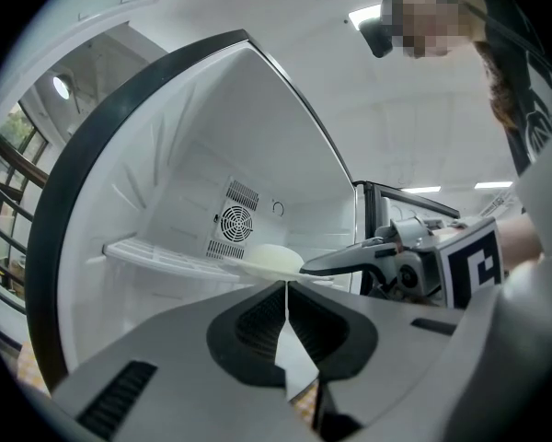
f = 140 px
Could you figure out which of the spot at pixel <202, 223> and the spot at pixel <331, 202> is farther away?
the spot at pixel <331, 202>
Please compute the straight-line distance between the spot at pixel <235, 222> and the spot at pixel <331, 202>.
approx. 253 millimetres
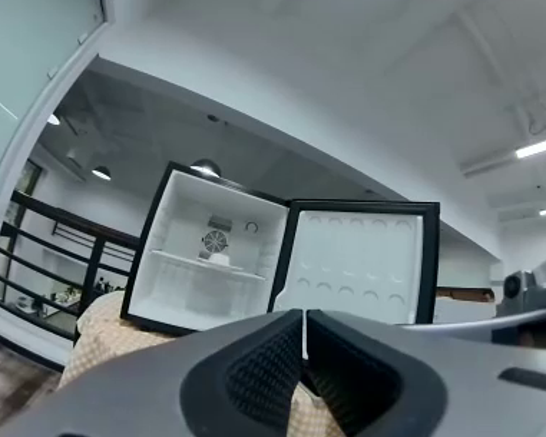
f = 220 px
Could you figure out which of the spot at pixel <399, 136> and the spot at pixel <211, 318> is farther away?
the spot at pixel <399, 136>
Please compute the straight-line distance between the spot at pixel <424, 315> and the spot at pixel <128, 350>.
approx. 653 millimetres
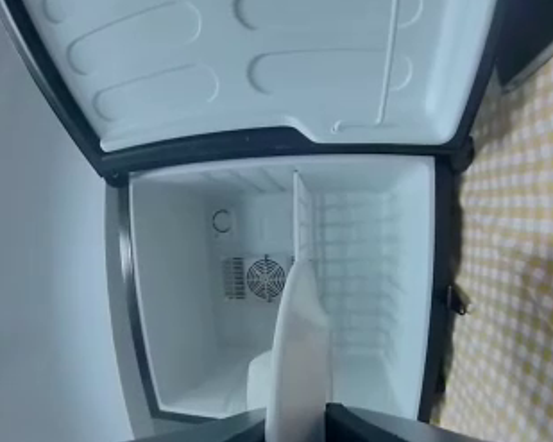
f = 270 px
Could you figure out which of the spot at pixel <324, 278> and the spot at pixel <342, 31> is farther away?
the spot at pixel <324, 278>
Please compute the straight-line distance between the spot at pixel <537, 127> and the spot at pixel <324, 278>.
approx. 432 millimetres
